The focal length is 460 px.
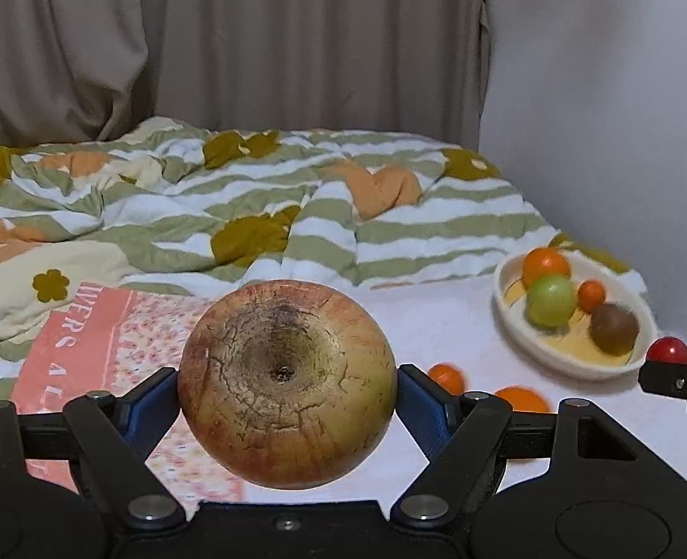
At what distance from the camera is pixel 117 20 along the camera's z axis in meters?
1.021

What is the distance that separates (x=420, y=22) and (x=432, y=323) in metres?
1.300

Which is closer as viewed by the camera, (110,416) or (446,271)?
(110,416)

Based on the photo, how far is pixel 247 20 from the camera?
1.234 metres

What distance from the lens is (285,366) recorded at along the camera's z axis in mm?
128

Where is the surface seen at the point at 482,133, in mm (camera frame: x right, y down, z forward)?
(490, -495, 1492)

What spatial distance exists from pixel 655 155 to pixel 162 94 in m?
1.375

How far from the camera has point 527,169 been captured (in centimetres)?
129.6

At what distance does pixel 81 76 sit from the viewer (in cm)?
107.2

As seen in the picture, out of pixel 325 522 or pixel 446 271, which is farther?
pixel 446 271

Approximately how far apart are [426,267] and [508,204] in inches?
14.77

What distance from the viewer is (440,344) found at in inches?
16.95

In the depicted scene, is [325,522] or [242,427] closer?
[325,522]

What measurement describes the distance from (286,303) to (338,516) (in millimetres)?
82

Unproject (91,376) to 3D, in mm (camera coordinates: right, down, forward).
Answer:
(-213, 85, 346)

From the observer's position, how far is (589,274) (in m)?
0.512

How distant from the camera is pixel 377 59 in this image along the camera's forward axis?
4.621ft

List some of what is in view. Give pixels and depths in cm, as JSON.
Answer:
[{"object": "large yellow-red apple", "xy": [286, 383], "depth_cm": 12.5}, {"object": "floral cloth", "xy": [103, 345], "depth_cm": 37.5}]
